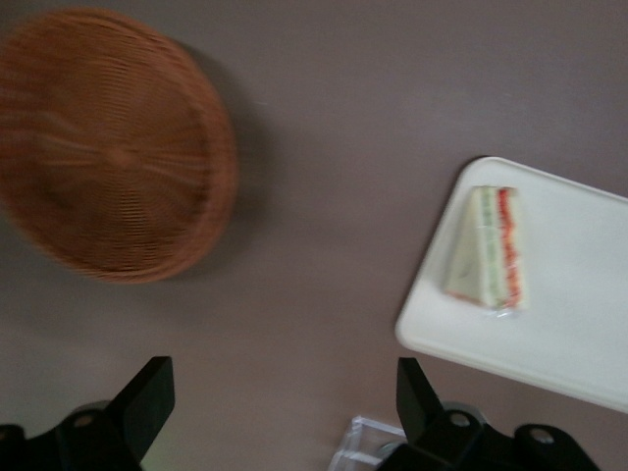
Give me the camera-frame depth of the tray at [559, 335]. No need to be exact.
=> 498 millimeters.
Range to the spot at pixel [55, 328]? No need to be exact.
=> 553 millimeters.
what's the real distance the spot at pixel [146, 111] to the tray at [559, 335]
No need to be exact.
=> 584 millimeters.
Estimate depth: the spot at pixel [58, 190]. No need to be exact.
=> 469 millimeters.
